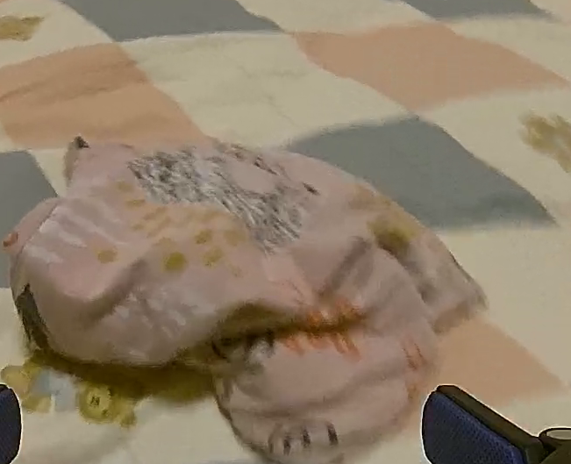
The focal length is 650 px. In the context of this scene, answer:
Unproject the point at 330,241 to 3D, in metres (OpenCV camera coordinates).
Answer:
(0.021, 0.004, 0.301)

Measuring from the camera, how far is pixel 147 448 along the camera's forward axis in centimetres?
29.3

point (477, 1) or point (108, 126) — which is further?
point (477, 1)

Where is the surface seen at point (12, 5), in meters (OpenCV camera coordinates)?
(-0.251, -0.215, 0.544)

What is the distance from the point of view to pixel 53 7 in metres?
0.530

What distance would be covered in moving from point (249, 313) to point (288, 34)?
318 millimetres

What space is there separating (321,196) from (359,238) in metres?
0.044

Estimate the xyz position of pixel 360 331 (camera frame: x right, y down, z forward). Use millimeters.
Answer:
(36, 47, 304)

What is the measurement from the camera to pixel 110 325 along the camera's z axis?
0.284 metres

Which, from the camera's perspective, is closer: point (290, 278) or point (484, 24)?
point (290, 278)

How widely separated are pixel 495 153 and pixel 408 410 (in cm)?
21.7

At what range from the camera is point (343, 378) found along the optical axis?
0.289 meters

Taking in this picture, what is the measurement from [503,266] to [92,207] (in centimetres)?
23.2

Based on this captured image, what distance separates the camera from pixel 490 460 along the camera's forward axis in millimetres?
105

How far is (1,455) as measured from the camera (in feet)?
0.361

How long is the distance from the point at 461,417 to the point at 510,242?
28.4 centimetres

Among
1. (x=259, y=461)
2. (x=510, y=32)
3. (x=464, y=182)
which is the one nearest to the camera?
(x=259, y=461)

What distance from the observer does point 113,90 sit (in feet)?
1.535

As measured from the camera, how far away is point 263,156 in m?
0.364

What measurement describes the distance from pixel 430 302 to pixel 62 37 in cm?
37.1

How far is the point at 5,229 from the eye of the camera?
0.363 meters

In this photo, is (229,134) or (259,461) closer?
(259,461)

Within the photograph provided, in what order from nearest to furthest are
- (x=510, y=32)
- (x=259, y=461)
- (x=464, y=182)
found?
(x=259, y=461) → (x=464, y=182) → (x=510, y=32)
